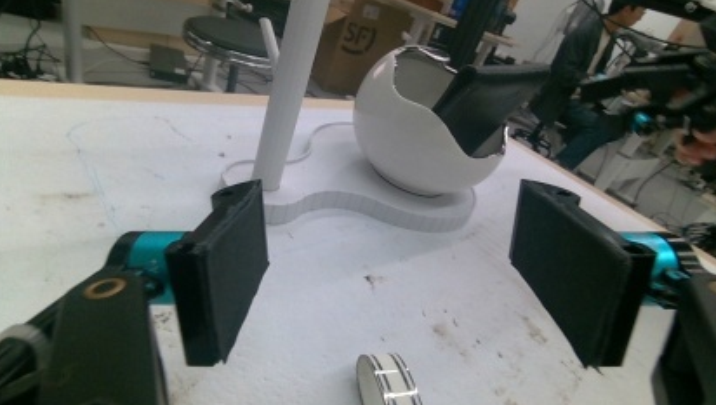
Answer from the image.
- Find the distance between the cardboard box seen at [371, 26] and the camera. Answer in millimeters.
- 2465 mm.
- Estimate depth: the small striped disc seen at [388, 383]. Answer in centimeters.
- 15.7 cm.
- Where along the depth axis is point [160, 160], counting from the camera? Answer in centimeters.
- 26.5 cm.
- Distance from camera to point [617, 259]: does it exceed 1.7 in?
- Yes.
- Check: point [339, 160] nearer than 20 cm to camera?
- No.
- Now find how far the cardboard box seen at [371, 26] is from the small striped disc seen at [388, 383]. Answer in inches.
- 103.0 in.
